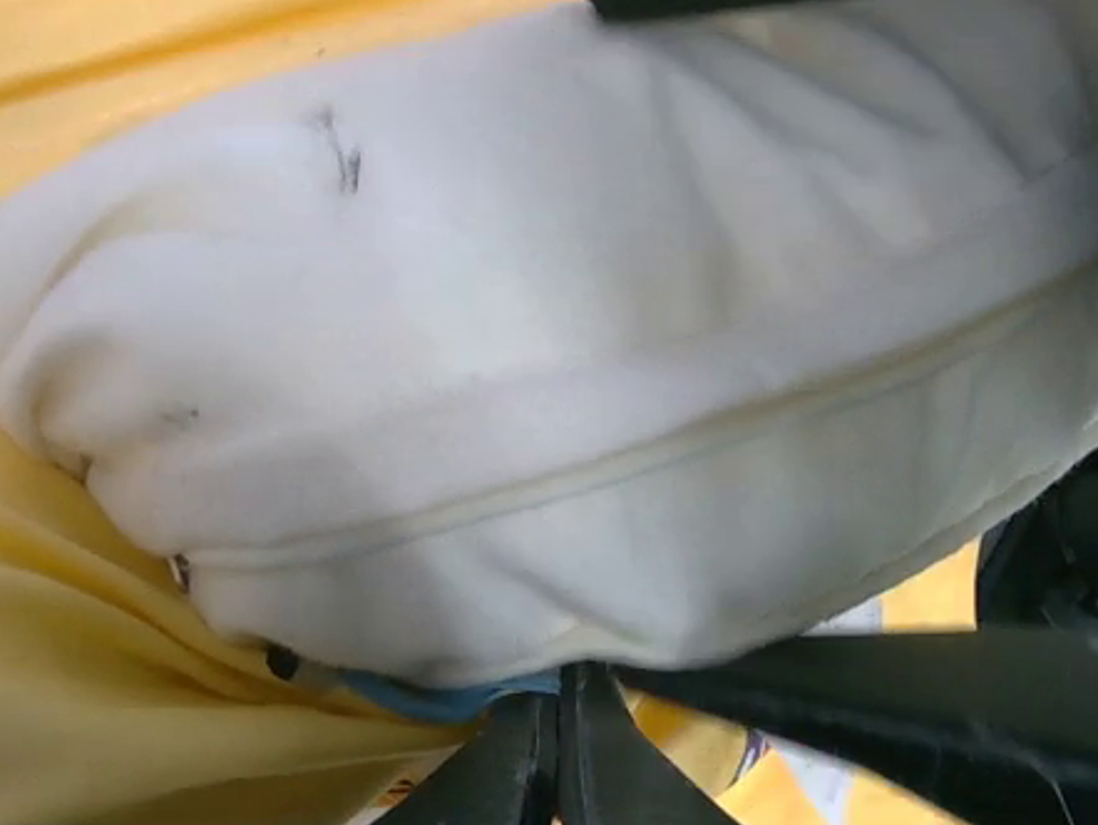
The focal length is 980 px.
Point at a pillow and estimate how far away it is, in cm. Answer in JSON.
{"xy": [515, 349], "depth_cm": 10.0}
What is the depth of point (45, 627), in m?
0.109
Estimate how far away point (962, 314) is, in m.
0.114
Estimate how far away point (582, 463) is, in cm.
10.2
